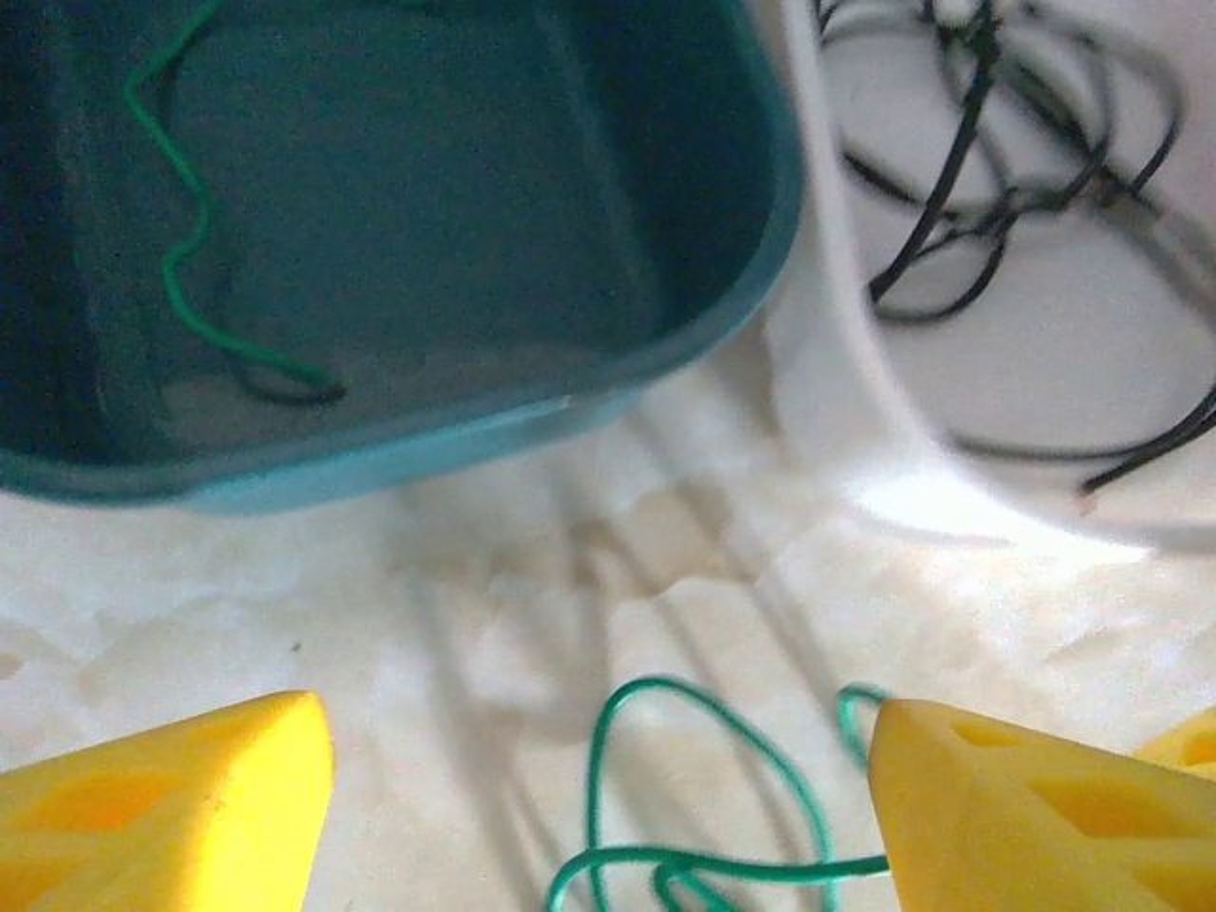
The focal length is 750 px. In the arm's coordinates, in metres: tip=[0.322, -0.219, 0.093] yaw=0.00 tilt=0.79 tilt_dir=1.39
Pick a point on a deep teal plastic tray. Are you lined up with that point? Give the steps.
Deep teal plastic tray: pixel (500, 209)
Where the gripper would land, going straight down: (539, 723)
Gap right in the picture ≈ -0.015 m
Gap up in the picture ≈ 0.129 m
Picture right, in the arm's axes = (cos(yaw), sin(yaw)) = (cos(0.00), sin(0.00)) = (1.000, 0.000)
Picture up, in the arm's axes = (-sin(yaw), cos(yaw)) = (0.000, 1.000)
Move = gap right · picture right + gap up · picture up = -0.015 · (1.000, 0.000) + 0.129 · (0.000, 1.000) = (-0.015, 0.129) m
Goal = tip + move = (0.322, -0.219) + (-0.015, 0.129) = (0.307, -0.090) m
Distance to move = √((-0.015)² + 0.129²) = 0.130 m
Lined up (within 0.02 m)? 0.130 ≥ 0.02, so no
